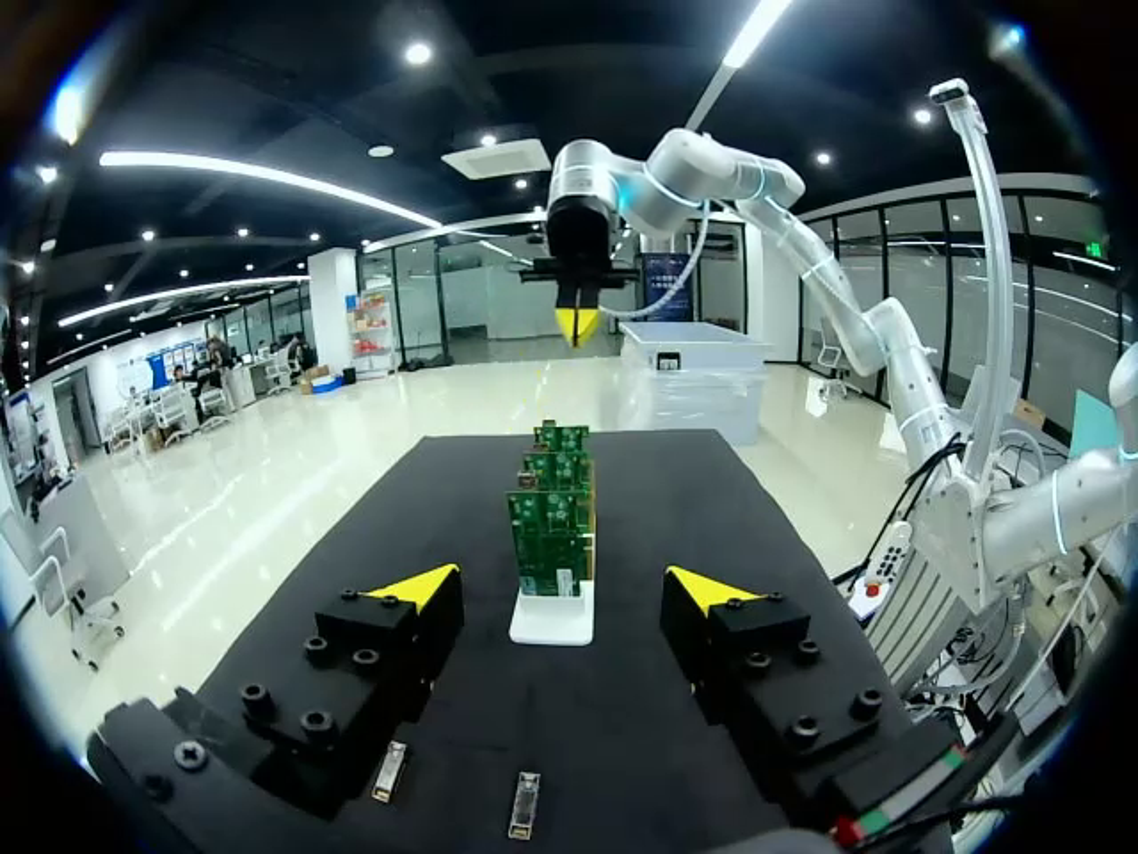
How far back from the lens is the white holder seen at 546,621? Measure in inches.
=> Looks like 13.2 inches.
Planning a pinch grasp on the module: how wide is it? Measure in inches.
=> Looks like 2.7 inches.
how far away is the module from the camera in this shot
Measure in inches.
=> About 11.7 inches.
